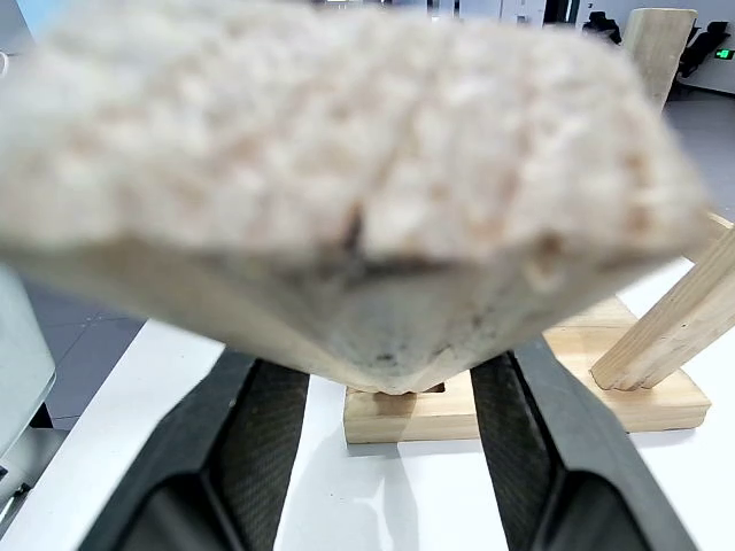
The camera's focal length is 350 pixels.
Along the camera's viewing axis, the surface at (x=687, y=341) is 17.2 centimetres out.
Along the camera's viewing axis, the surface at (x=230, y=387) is 6.2 centimetres out.
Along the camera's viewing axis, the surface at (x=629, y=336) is 18.7 centimetres out.
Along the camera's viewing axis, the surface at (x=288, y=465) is 7.8 centimetres out.
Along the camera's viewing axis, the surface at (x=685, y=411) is 21.4 centimetres out.
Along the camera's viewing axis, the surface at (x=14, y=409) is 22.1 centimetres out.
